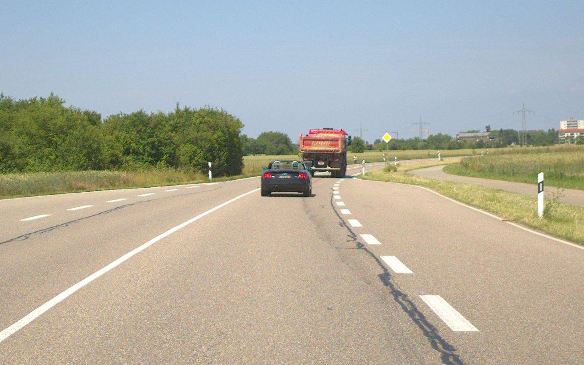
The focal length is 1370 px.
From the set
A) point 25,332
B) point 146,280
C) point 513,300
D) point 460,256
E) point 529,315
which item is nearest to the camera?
point 25,332

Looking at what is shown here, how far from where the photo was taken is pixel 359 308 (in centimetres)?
1382

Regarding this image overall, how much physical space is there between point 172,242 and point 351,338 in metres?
12.2

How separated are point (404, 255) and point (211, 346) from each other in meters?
10.5

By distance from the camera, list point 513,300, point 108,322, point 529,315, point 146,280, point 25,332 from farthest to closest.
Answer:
point 146,280
point 513,300
point 529,315
point 108,322
point 25,332

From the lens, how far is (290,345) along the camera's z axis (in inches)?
431

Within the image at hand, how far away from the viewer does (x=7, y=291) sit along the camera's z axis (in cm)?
1507

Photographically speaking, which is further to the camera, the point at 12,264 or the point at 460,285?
the point at 12,264

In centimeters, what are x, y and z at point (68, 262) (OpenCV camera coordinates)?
(-312, 112, 1918)

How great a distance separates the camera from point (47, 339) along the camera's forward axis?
1125 cm

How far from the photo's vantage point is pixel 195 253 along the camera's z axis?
2104cm

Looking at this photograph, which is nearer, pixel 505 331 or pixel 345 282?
pixel 505 331

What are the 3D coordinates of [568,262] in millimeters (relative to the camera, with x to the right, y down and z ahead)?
(4049, 1167, 20200)

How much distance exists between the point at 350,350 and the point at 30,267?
827 centimetres

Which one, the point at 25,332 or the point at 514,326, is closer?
the point at 25,332

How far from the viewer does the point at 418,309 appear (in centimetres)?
1382

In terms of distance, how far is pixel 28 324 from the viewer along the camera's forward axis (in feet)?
40.2

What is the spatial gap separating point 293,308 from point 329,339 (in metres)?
2.37

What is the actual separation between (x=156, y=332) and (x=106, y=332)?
43 cm

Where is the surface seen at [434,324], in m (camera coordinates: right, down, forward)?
(1.31, 1.29, 12.61)

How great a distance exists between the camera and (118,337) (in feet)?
37.2

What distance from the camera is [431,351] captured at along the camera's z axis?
1090 centimetres

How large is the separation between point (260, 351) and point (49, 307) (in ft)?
11.8
